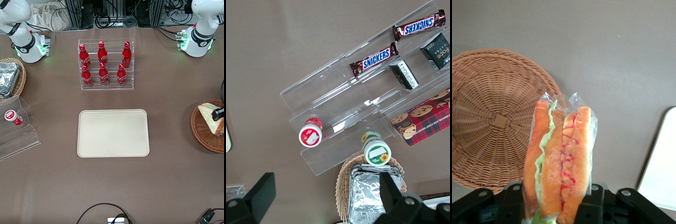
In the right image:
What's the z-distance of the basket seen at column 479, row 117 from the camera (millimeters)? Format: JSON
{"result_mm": 401}
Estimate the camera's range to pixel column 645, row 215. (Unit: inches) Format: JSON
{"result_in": 3.4}
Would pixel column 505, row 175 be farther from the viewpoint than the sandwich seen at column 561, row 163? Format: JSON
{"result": true}
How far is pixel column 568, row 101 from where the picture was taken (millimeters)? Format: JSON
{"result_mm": 145}
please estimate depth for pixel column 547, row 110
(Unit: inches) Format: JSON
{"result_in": 5.7}
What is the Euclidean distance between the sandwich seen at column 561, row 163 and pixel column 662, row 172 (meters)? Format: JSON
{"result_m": 0.448}
